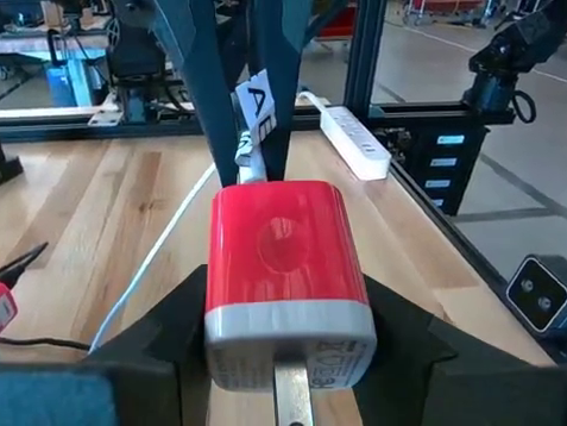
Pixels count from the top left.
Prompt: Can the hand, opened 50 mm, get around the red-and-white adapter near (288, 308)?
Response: yes

